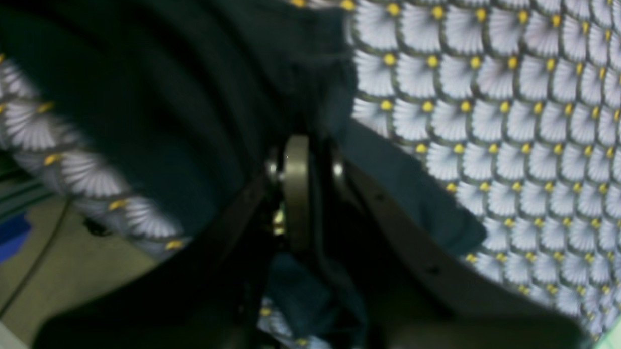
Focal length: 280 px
Q: Where along the depth axis is pixel <462, 209>, counting from the camera?
A: 18.6 centimeters
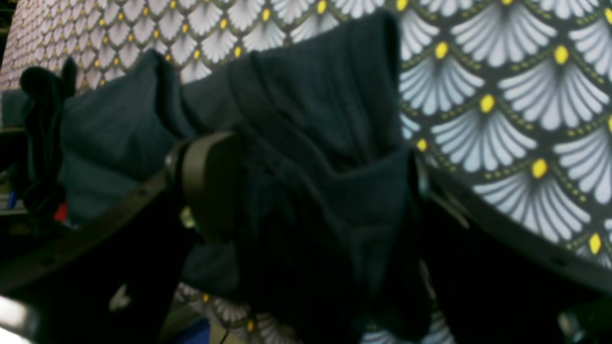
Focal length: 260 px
Q: Where along the depth axis is pixel <548, 74>, counting from the camera?
A: 8.5 centimeters
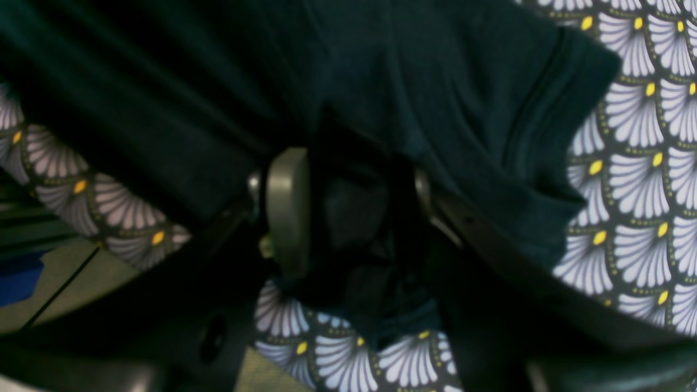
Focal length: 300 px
Q: Where along the depth axis is pixel <678, 49>, counting from the camera?
A: 11.1 centimeters
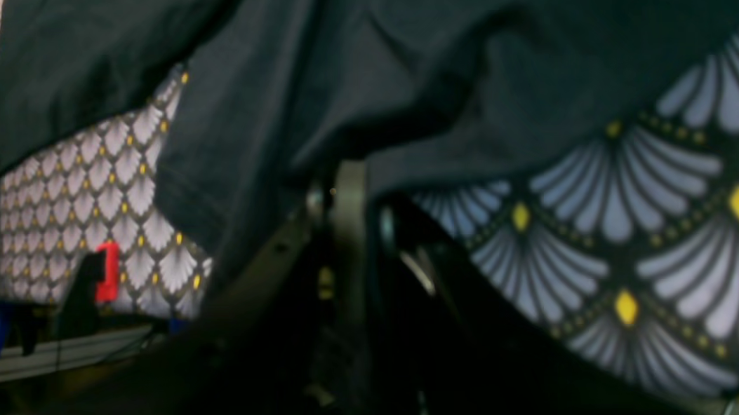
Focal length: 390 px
Q: Where along the depth axis is pixel <1, 116>, counting from the camera?
A: 40.1 centimeters
